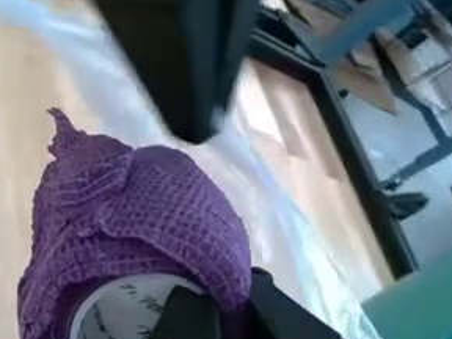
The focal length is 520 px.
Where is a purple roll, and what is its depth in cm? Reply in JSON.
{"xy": [137, 226], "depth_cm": 9.4}
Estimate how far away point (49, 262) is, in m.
0.098
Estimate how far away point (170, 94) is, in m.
0.119
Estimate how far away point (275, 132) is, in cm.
45.0
